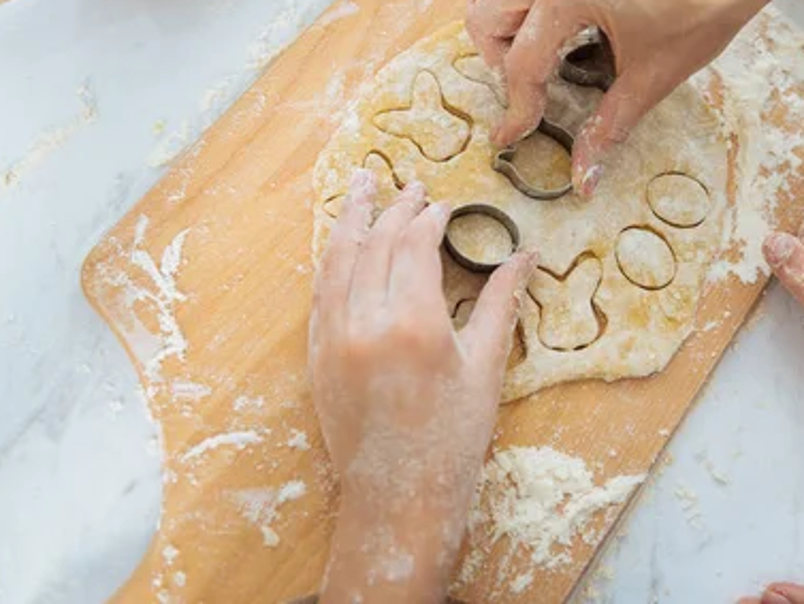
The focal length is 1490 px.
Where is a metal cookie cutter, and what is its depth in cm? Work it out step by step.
Location: (521, 182)
Edges: (512, 184), (566, 131)
Size in the image = sqrt((566 - 512)^2 + (184 - 131)^2) = 76 px
Actual size ≈ 3.9 cm
Depth = focal length * actual size / size in the image = 1490 * 3.9 / 76 = 76.5 cm
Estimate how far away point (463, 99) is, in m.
0.78
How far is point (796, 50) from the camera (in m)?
0.83
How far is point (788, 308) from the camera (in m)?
0.80
